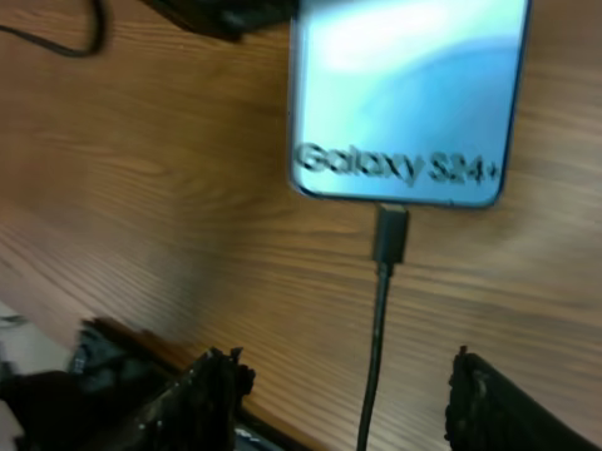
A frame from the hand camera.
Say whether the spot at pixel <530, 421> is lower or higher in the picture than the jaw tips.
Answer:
lower
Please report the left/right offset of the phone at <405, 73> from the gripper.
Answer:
1.8 centimeters right
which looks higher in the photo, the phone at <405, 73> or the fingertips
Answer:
the phone at <405, 73>
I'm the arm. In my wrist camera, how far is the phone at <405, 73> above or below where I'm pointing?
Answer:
6.1 centimeters up
